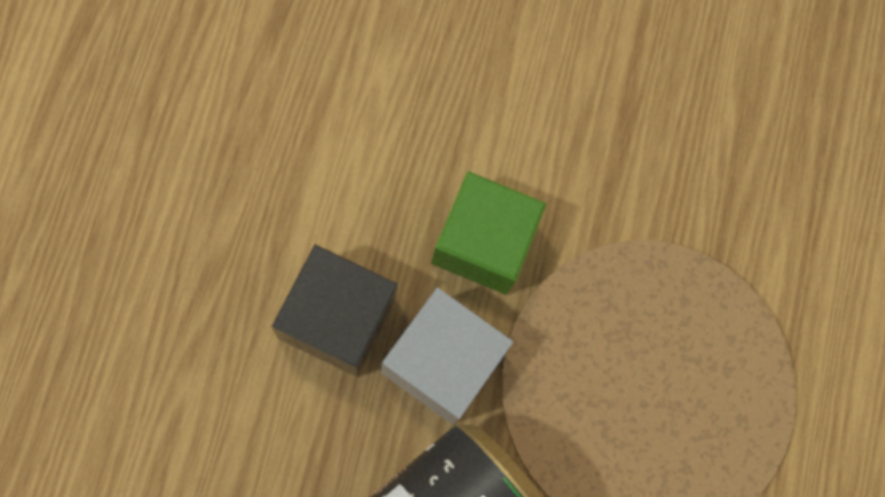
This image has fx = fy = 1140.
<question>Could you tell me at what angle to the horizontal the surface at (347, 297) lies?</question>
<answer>about 0°</answer>
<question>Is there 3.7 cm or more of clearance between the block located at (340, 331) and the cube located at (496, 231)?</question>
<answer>nope</answer>
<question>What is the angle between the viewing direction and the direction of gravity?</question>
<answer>about 13°</answer>
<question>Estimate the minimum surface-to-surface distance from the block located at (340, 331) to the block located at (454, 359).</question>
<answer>about 0.7 cm</answer>
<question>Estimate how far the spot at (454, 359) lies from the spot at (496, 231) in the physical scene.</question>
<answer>about 4.5 cm</answer>
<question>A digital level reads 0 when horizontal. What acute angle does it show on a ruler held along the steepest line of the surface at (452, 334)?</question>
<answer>about 0°</answer>
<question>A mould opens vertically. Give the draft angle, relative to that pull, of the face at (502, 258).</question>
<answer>about 90°</answer>
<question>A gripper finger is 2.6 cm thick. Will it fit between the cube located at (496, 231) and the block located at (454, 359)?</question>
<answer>nope</answer>
